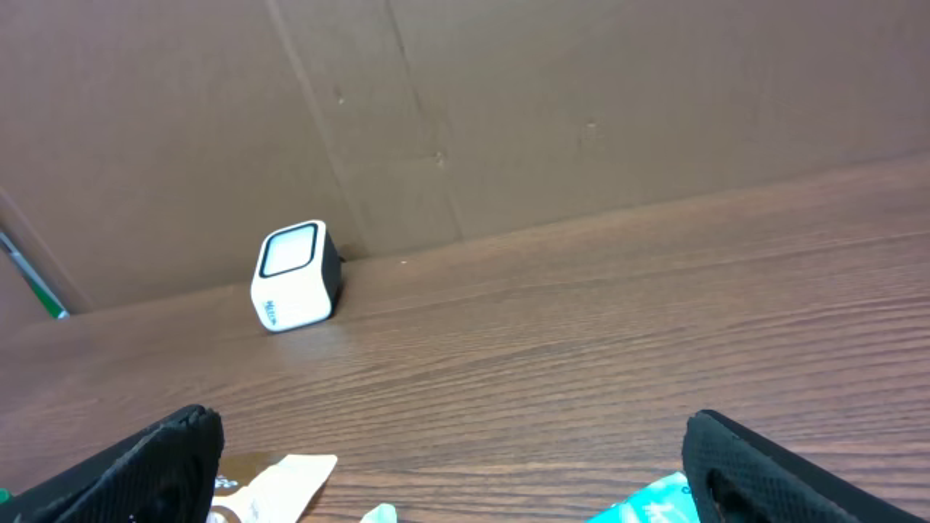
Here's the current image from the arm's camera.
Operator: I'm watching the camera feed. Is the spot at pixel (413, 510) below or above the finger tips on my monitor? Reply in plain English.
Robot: The spot at pixel (413, 510) appears below the finger tips in the photo.
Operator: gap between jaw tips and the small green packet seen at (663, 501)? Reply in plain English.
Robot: Right now, the small green packet seen at (663, 501) is 18.3 centimetres from the gripper tips.
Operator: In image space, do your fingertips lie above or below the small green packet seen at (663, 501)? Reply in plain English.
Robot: In the picture, the fingertips are above the small green packet seen at (663, 501).
